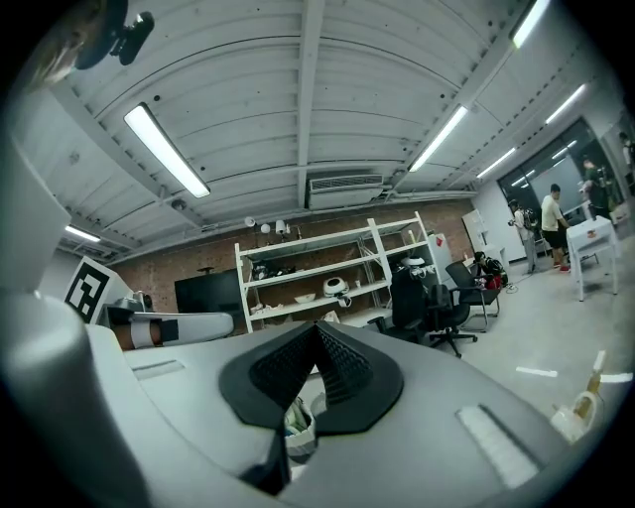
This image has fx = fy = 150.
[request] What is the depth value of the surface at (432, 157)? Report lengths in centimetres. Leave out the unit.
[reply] 214.7
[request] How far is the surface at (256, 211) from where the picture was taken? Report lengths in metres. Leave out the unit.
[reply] 2.693
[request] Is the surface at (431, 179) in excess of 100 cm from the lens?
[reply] yes
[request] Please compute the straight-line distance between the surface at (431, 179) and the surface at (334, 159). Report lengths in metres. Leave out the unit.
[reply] 2.703
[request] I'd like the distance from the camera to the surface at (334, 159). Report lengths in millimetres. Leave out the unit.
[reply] 1969
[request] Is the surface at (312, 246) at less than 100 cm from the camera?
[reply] no
